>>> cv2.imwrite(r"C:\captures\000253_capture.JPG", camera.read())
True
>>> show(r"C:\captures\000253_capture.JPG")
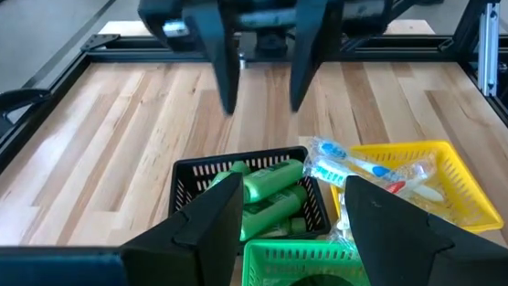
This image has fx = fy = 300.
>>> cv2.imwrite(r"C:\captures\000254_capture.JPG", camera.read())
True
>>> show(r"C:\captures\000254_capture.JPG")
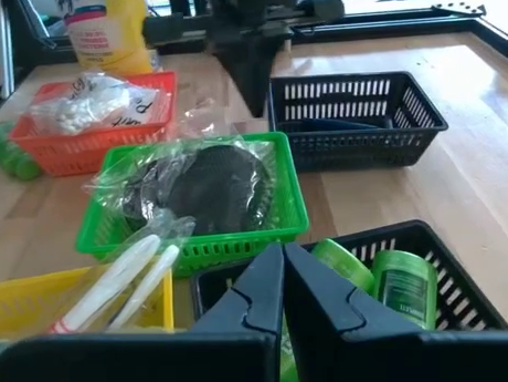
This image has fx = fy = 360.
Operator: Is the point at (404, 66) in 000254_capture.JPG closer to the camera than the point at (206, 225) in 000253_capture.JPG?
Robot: no
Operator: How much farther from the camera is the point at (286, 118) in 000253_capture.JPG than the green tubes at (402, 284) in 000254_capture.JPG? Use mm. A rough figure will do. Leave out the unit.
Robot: 267
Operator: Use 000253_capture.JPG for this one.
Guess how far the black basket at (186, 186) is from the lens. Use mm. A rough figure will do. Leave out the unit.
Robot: 351
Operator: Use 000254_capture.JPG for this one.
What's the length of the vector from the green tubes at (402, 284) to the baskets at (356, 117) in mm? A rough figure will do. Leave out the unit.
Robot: 254
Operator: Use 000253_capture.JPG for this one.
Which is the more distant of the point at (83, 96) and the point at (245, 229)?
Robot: point at (83, 96)
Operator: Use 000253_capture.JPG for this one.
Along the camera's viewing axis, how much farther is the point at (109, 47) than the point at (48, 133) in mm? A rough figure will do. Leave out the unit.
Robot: 155
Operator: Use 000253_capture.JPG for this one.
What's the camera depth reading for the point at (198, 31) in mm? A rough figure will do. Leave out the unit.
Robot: 215
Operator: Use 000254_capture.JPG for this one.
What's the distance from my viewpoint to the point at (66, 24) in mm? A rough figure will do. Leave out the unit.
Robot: 430
